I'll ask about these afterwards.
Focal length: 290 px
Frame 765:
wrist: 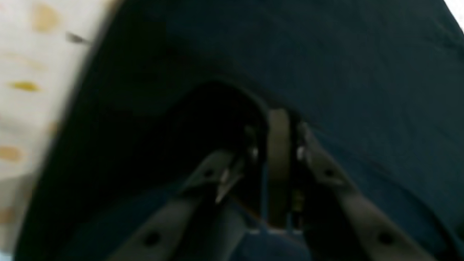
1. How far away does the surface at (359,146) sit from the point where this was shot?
23.0 centimeters
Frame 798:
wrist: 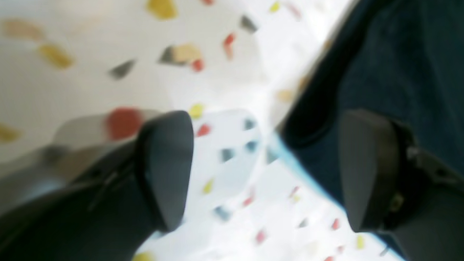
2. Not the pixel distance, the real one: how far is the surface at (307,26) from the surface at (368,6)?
4.7 centimeters
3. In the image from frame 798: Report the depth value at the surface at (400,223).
7.6 centimeters
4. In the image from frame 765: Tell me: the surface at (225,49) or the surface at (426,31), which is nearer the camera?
the surface at (225,49)
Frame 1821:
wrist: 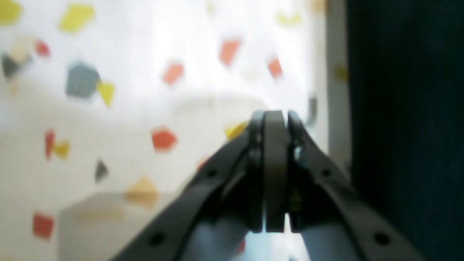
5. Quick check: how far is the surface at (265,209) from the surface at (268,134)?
2.7 centimeters
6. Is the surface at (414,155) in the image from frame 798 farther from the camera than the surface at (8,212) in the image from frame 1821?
nope
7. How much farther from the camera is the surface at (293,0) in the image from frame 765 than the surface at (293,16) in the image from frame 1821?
7.4 centimeters
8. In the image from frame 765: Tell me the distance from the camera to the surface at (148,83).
14.7 centimeters
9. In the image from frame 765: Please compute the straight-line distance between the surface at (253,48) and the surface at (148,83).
6.6 centimeters
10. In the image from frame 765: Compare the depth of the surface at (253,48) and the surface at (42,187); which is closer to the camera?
the surface at (42,187)
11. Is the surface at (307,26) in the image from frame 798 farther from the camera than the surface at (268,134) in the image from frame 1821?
yep
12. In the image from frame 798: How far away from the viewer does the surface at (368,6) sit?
17.0 centimeters
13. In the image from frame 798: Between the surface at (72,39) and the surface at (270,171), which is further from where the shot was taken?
the surface at (270,171)
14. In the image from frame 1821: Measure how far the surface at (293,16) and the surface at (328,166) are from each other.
6.7 centimeters
